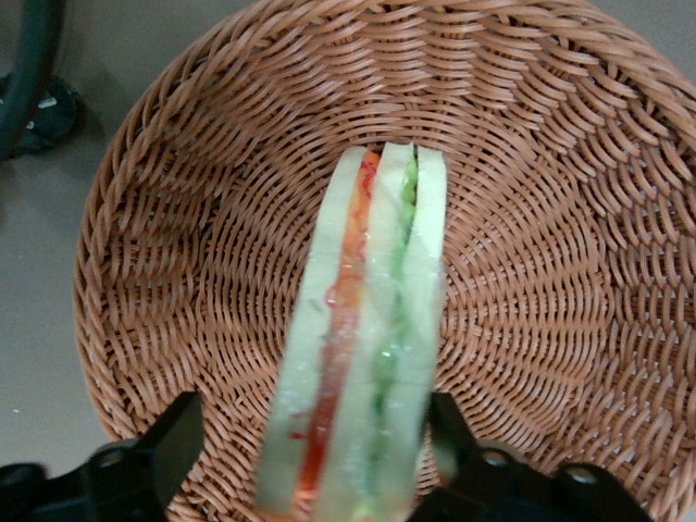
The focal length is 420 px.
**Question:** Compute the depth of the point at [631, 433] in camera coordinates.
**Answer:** About 0.20 meters

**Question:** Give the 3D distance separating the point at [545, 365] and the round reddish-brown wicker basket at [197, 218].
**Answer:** About 0.20 meters

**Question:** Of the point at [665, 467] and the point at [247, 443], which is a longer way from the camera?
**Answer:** The point at [247, 443]

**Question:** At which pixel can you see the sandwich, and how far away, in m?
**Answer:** [364, 360], 0.16 meters

